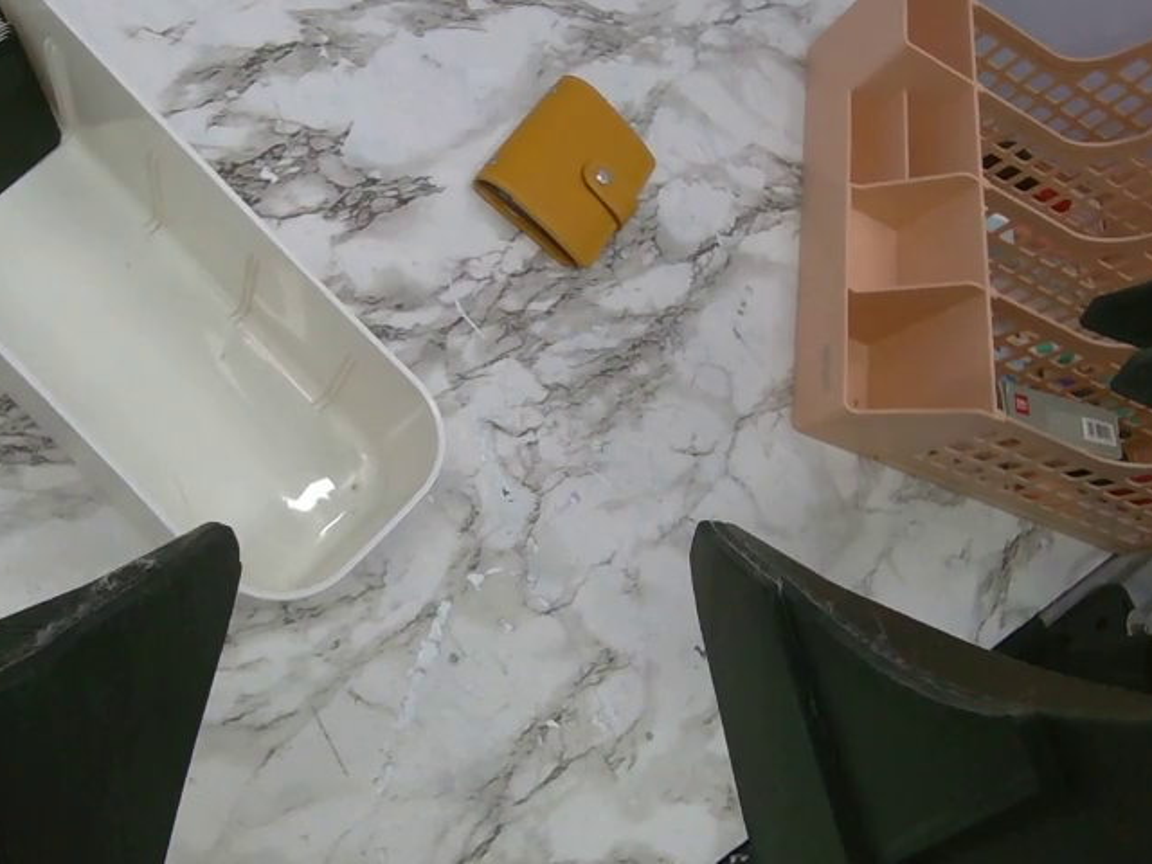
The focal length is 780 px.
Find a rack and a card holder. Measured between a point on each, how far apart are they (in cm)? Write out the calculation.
Rack: at (888, 306), depth ≈ 48.1 cm
Card holder: at (566, 166), depth ≈ 44.0 cm
Gap across the image ≈ 21.6 cm
Depth gap = 48.1 − 44.0 = 4.1 cm
Straight-line distance = √(gap across the image² + depth gap²) = √(21.6² + 4.1²) = 22.0 cm
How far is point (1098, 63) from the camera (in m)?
0.557
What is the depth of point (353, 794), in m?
0.324
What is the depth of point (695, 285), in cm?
48.0
